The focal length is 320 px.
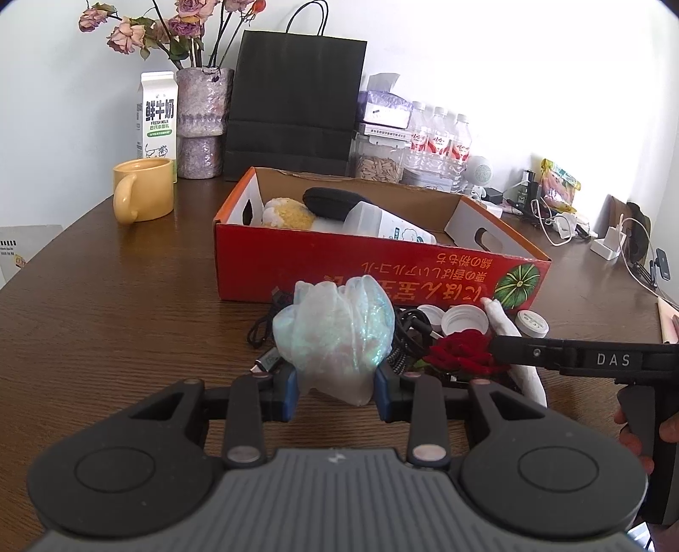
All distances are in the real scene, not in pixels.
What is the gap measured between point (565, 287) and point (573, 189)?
67.1 centimetres

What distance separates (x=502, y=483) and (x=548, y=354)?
138mm

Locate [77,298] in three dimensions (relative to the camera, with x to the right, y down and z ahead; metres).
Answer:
(-0.248, 0.014, 0.228)

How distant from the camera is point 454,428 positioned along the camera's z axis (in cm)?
18.4

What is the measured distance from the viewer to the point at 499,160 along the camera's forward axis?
2.551 ft

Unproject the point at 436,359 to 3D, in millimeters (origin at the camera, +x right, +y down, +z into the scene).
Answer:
(68, 53, 207)

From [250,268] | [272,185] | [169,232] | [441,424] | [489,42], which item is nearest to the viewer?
[441,424]

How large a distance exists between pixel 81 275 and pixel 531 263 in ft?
1.535

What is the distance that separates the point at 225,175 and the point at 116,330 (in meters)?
0.478

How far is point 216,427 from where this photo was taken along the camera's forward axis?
16.2 centimetres

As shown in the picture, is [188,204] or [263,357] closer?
[263,357]

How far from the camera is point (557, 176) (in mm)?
788

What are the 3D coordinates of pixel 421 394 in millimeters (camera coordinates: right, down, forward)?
(25, 33, 88)

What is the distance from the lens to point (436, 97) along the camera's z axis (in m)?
0.672

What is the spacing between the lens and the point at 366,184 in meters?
0.447

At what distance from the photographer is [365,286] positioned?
14.3 cm

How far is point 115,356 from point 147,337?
0.102 feet

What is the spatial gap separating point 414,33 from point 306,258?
0.707m

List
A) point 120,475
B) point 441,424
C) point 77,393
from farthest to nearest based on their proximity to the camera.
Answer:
point 77,393 > point 441,424 > point 120,475

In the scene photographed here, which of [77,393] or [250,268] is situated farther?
[250,268]

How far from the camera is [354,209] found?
0.284m

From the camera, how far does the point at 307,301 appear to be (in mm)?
135

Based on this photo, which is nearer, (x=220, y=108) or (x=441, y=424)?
(x=441, y=424)
